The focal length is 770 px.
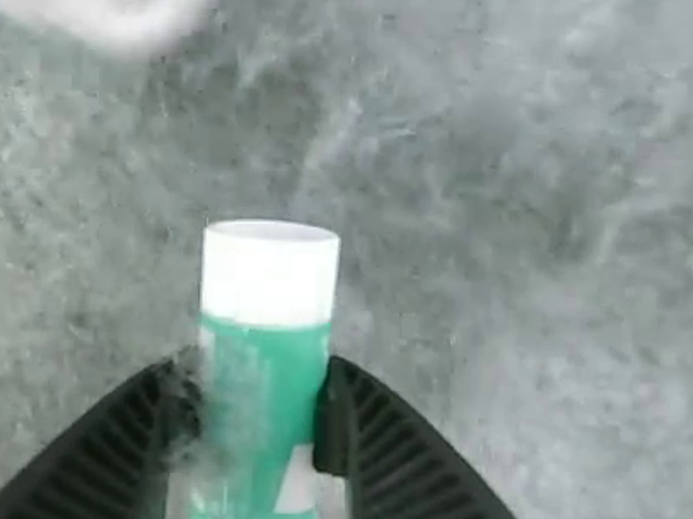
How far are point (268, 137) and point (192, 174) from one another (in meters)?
0.020

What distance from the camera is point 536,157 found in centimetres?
18.1

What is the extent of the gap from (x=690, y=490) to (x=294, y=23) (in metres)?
0.157

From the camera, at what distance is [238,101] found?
6.92 inches

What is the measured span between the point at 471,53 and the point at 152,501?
4.71 inches

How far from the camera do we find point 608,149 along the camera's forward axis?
181mm

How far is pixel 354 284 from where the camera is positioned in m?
0.190

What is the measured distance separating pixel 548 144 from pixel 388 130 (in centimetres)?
3.7

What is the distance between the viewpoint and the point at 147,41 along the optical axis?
0.562 feet

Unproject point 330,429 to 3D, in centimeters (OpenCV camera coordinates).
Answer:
(-0.3, 2.7, 12.3)

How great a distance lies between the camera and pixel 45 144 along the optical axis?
0.580ft

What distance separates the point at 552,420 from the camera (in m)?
0.201

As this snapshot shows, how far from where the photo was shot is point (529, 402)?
199 millimetres

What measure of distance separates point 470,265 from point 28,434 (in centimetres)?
12.2

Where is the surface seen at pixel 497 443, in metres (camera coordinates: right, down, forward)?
(0.039, 0.048, 0.203)

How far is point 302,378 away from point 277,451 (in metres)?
0.013

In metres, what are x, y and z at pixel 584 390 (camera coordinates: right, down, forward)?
(0.060, 0.033, 0.199)

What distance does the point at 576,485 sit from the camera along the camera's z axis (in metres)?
0.207
